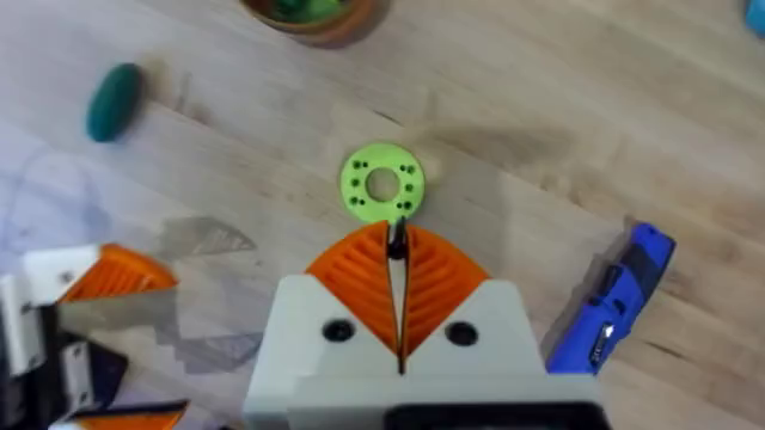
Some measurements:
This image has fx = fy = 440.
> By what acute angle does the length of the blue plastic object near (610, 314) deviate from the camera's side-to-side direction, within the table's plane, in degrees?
62°
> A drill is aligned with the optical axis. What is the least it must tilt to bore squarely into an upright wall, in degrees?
80°
